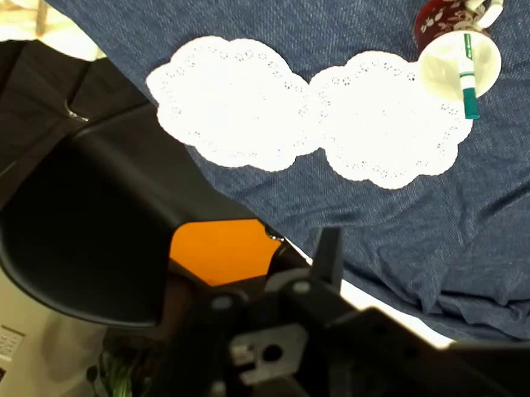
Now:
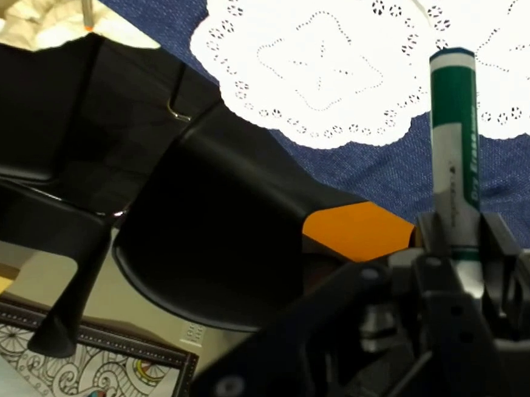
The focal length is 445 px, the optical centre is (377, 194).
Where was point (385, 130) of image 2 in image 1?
[275, 160]
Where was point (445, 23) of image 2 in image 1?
[327, 102]
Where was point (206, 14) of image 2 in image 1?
[167, 61]
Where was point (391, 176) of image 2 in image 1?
[273, 195]
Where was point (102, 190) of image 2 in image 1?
out of view
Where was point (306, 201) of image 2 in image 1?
[182, 212]
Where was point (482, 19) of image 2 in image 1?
[350, 105]
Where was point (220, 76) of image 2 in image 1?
[161, 101]
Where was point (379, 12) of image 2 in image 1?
[288, 87]
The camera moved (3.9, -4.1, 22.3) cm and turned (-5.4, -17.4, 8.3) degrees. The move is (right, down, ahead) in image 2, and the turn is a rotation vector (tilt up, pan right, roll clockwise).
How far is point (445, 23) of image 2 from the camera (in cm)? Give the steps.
Same point in image 1: (327, 102)
Lens distortion: small
Without the rotation = (327, 102) rotated by (5.4, 17.4, -8.3) degrees = (447, 55)
Parallax in y = 55 − 23 = 32 px
Pixels from centre = 55 − 194 = -139 px
Depth = (focal length × move down − pixels from centre × move ahead) / parallax = (445 × (-4.1) − (-139) × 22.3) / 32 = (-1824.5 − (-3099.7)) / 32 = 1275.2 / 32 = 39.9 cm
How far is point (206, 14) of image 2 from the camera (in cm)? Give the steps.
Same point in image 1: (167, 61)
Lens distortion: small
Without the rotation = (167, 61) rotated by (5.4, 17.4, -8.3) degrees = (293, 49)
Parallax in x = 293 − 206 = 87 px
Pixels from centre = 293 − 377 = -84 px
Depth = (focal length × move right − pixels from centre × move ahead) / parallax = (445 × 3.9 − (-84) × 22.3) / 87 = (1735.5 − (-1873.2)) / 87 = 3608.7 / 87 = 41.5 cm
